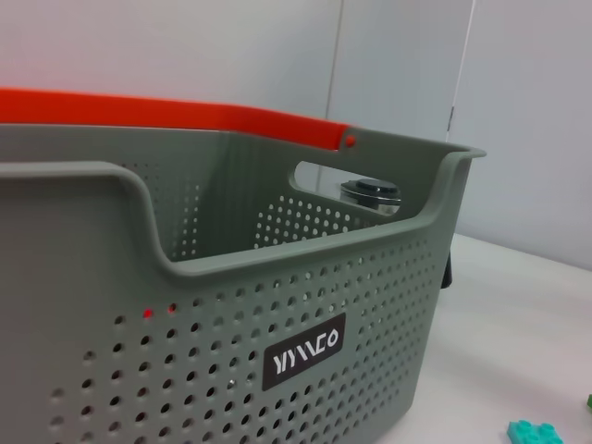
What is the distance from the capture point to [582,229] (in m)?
0.84

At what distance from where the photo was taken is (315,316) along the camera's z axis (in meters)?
0.26

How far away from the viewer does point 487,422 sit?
1.361ft

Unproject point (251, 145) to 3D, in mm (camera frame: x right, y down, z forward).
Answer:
(-36, -73, 511)

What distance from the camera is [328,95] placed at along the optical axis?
65.1cm

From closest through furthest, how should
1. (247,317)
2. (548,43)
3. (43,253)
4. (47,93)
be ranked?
(43,253), (247,317), (47,93), (548,43)

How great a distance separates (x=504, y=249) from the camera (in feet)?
2.95

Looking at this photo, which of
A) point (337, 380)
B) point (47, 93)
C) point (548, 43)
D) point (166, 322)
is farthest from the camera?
point (548, 43)

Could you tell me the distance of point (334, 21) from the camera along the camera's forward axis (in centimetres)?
62.2

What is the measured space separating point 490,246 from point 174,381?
78.0 centimetres

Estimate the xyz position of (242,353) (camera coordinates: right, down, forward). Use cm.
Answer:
(-1.9, 5.3, 23.2)

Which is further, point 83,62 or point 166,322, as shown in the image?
point 83,62

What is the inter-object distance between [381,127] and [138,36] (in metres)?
0.40

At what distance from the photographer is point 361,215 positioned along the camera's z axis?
0.45m

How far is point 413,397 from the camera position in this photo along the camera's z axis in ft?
1.42

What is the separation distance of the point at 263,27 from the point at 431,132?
424mm

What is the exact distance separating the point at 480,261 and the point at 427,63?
0.29 m

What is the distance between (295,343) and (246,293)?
0.150 ft

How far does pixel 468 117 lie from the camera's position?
36.40 inches

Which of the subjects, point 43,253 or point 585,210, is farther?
point 585,210

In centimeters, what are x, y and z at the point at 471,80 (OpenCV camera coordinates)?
(29.1, -23.5, 91.3)

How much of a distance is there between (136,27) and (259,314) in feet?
1.00

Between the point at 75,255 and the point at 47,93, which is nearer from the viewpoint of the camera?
the point at 75,255
